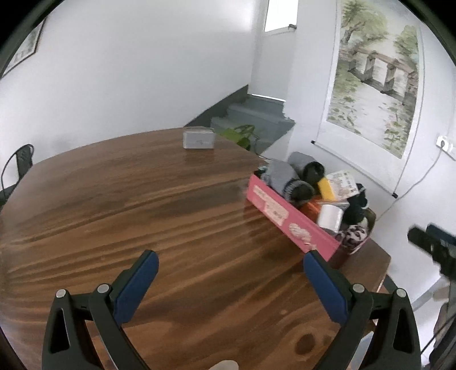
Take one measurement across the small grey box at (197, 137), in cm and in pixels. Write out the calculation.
Physical size ≈ 11.1 cm
Edges: (182, 137), (215, 137)
Size in the image = 215 − 182 = 33 px
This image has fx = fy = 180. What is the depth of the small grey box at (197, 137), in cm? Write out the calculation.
Distance = focal length × physical size ÷ size in the image = 180 × 11.1 ÷ 33 = 60.5 cm
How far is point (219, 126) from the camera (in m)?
1.809
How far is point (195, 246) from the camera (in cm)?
25.6
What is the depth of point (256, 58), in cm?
164.8
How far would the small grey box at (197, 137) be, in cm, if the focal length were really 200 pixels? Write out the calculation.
Distance = focal length × physical size ÷ size in the image = 200 × 11.1 ÷ 33 = 67.3 cm
